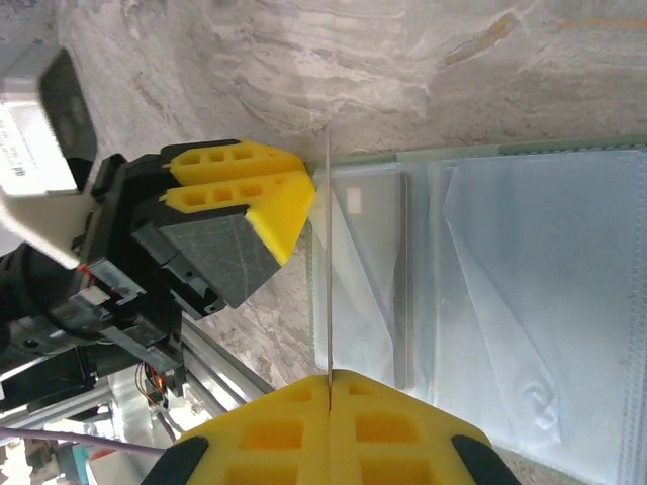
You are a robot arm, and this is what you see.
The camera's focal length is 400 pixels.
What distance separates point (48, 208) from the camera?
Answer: ~15.4 centimeters
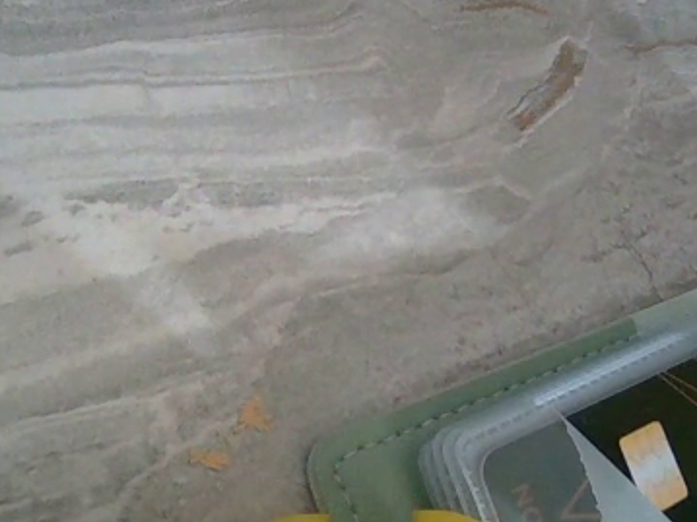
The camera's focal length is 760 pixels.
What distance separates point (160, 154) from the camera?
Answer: ~10.3 centimeters
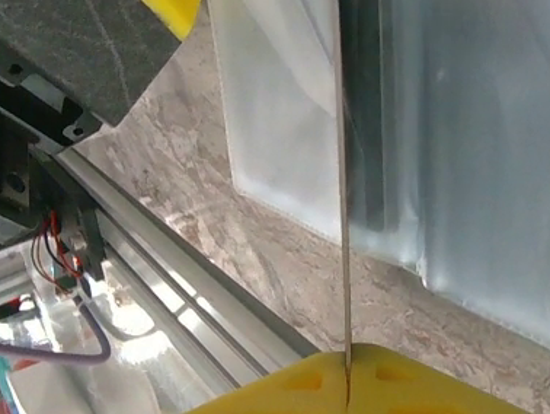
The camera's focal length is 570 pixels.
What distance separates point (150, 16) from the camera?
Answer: ~13.9 centimeters
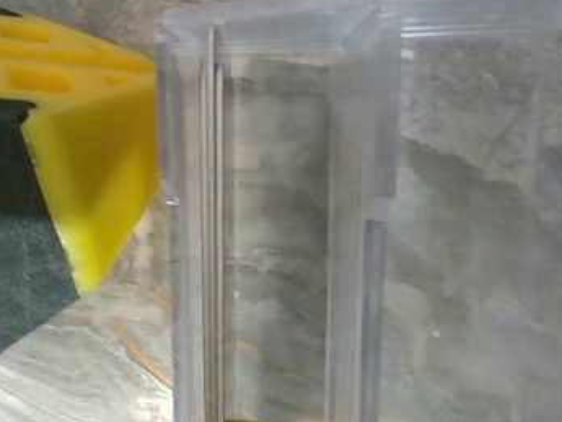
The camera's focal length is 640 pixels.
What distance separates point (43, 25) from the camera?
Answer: ~12.6 centimeters
